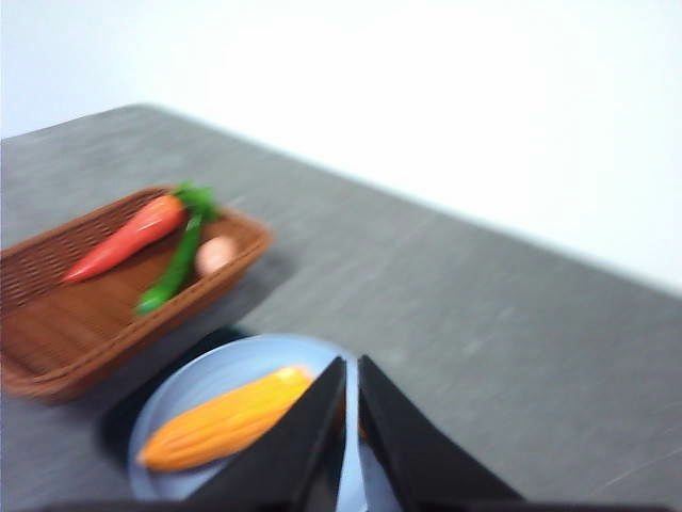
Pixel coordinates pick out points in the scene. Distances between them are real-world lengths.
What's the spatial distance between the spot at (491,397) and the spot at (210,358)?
0.277 metres
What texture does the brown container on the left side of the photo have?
A woven, wicker-like texture
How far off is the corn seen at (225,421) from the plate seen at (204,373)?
0.083 metres
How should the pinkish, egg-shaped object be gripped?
Gently, with light and even pressure
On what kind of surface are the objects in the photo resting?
A plain grey surface
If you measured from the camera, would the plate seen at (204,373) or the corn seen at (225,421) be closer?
The corn
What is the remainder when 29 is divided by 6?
The remainder is 5.
